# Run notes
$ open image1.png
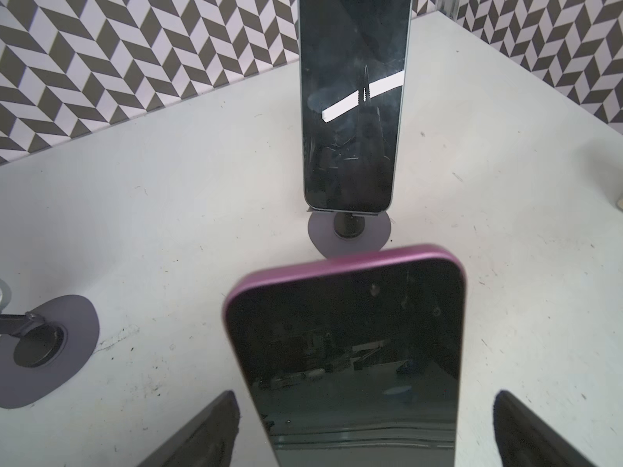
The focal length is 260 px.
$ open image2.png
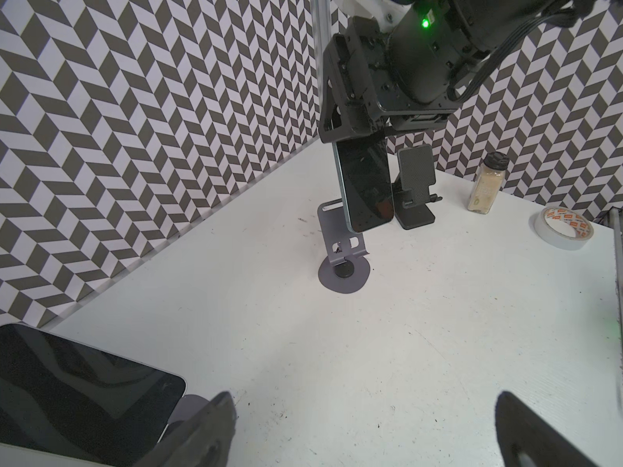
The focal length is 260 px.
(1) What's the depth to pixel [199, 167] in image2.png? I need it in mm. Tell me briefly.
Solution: 564 millimetres from the camera.
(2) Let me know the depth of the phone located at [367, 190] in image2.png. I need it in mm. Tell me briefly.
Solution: The phone located at [367, 190] in image2.png sits about 285 millimetres away.
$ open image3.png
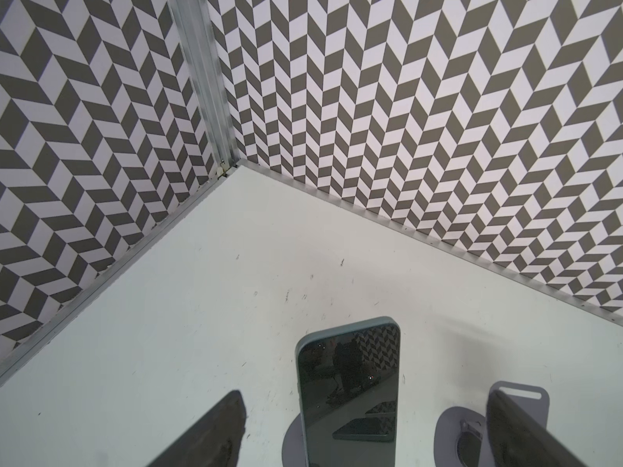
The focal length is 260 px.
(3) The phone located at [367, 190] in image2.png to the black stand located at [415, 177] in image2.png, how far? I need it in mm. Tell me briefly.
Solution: That's roughly 212 millimetres.
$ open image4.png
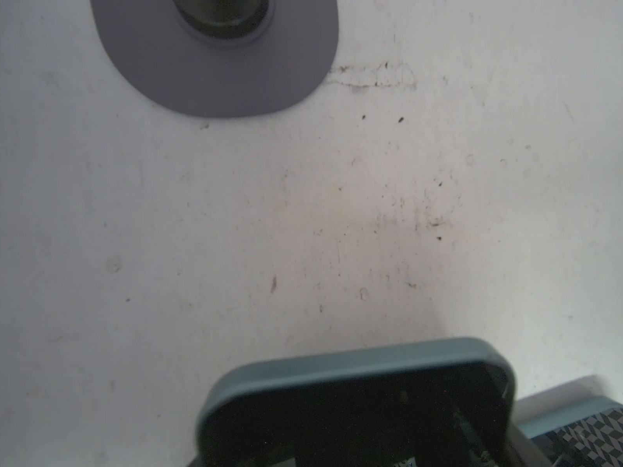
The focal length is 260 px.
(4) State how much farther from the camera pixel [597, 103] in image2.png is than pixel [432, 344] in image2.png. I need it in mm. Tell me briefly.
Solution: By about 81 millimetres.
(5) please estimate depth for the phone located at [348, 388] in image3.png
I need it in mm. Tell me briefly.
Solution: Somewhere near 175 millimetres.
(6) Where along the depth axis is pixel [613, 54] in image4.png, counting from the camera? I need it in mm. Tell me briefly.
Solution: About 108 millimetres from the camera.
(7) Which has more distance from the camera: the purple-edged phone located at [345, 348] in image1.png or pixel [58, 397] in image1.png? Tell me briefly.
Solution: Pixel [58, 397] in image1.png sits farther back.
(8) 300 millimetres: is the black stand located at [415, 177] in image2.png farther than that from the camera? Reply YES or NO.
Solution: YES
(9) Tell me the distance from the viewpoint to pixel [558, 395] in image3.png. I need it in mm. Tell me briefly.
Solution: Estimated at 275 millimetres.
